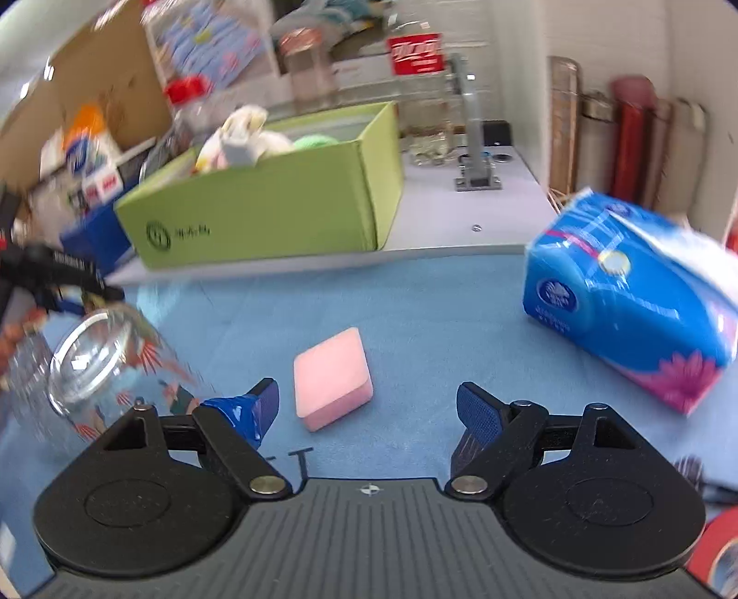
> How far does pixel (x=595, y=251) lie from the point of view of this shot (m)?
0.155 m
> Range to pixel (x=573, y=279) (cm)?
15.5 cm
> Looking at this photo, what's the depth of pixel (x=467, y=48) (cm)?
37.7 cm
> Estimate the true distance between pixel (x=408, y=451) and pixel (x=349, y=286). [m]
0.135 m
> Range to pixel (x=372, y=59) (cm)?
40.0 cm
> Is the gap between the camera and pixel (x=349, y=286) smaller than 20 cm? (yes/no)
no
